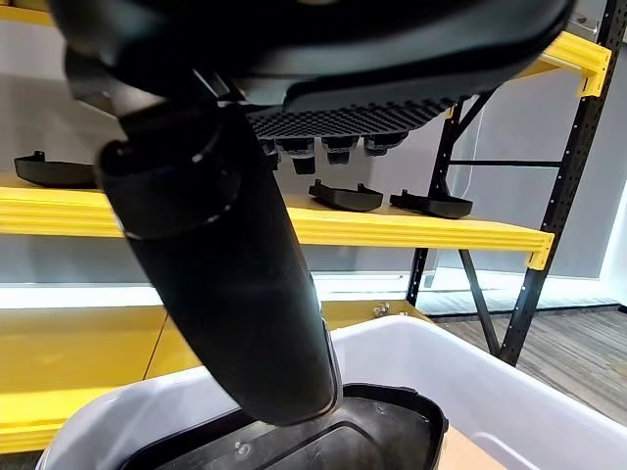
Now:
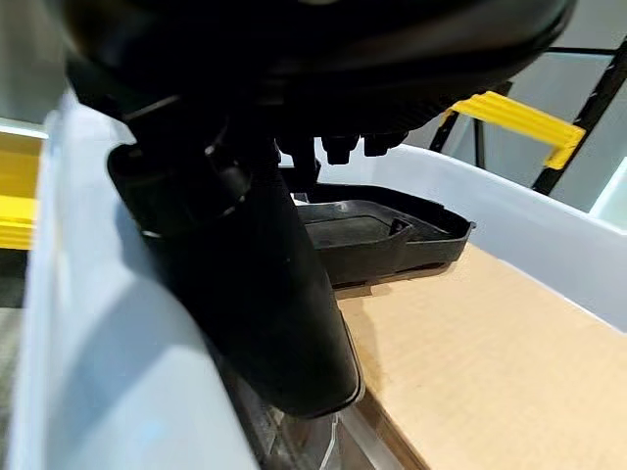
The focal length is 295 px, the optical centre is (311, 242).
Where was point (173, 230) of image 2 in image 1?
on the gripper
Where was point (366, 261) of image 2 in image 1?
out of view
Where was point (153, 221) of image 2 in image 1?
on the gripper
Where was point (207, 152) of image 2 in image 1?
on the gripper
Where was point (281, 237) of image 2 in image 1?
on the gripper
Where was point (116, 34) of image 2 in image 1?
on the gripper
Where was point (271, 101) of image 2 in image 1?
on the gripper
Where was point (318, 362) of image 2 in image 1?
on the gripper
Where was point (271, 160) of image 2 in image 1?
on the gripper
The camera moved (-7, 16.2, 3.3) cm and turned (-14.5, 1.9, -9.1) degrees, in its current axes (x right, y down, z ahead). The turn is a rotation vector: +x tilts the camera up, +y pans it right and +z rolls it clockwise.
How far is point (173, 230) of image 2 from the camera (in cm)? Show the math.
Match in image 1: it moves with the camera, so can't triangulate
Depth ~ 6.3 cm
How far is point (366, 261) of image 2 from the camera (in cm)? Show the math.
Match in image 1: out of view, so can't triangulate
Depth ~ 17.0 cm
